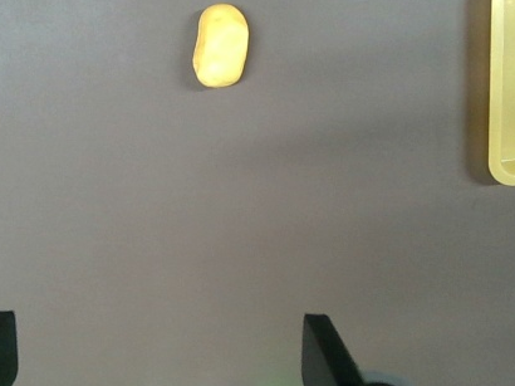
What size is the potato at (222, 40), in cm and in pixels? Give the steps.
Physical span ~ 9.3 cm
Edge pixels: (215, 87), (228, 4)
Span in the image = sqrt((228 - 215)**2 + (87 - 4)**2) = 84 px
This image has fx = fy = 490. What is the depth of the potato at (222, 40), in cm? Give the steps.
Depth = focal length * physical span / span in the image = 490 * 9.3 / 84 = 54.2 cm
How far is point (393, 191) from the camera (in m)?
0.622
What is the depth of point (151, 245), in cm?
64.0
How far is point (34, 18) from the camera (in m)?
0.571
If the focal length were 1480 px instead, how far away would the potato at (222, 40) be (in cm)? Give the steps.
Depth = focal length * physical span / span in the image = 1480 * 9.3 / 84 = 163.9 cm
